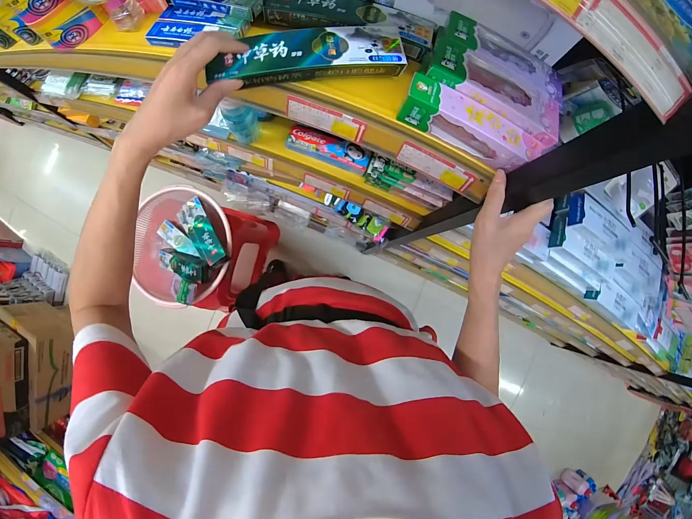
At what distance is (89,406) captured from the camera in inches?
6.14

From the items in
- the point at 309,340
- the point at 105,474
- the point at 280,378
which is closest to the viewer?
the point at 105,474

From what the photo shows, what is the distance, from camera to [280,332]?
0.31 metres

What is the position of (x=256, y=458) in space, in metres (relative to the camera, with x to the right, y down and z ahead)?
(-0.050, 0.123, 0.163)

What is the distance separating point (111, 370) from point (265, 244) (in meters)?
1.02

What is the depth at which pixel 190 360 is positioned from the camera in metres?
0.26

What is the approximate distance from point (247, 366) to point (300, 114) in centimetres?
27.6

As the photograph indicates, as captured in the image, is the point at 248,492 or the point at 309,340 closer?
the point at 248,492

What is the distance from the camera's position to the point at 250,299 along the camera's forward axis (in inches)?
17.78

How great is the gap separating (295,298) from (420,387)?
22.7 centimetres

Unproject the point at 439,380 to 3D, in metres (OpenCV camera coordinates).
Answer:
(0.089, 0.108, 0.267)

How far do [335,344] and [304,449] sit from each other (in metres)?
0.13

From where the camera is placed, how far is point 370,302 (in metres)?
0.45

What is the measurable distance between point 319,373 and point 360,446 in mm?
81

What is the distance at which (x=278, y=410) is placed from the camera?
20.7cm

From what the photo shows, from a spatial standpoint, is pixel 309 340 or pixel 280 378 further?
pixel 309 340

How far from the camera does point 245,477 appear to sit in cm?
14.9

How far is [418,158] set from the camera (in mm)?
347

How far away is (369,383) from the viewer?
0.25 meters

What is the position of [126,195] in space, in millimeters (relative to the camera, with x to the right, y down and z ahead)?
(-200, -61, 240)

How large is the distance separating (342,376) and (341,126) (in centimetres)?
26.2

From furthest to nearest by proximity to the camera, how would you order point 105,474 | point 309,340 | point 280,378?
point 309,340 > point 280,378 > point 105,474
